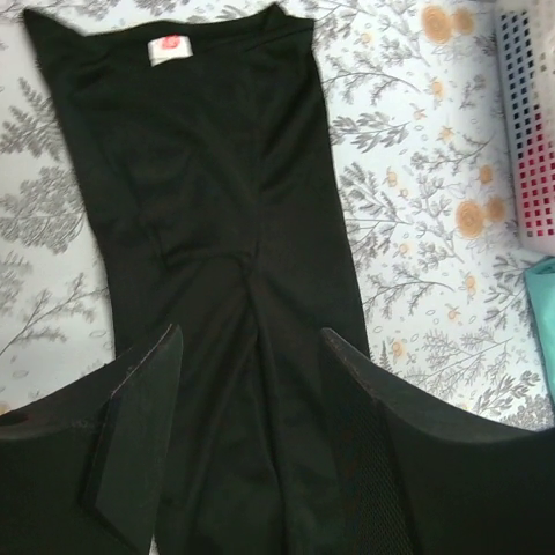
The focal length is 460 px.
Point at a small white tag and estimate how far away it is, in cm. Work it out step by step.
Pixel: (170, 46)
Edge pixels: (149, 53), (190, 43)
Apparent size = √((190 - 149)² + (53 - 43)²) = 42 px
Actual size ≈ 3.4 cm
Depth = focal length × actual size / apparent size = 460 × 3.4 / 42 = 37.2 cm
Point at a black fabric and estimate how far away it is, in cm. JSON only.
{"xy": [201, 150], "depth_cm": 35.1}
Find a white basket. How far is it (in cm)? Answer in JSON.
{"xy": [540, 34], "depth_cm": 42.3}
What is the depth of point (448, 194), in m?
0.46
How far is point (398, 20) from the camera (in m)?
0.44
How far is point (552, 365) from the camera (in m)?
0.50
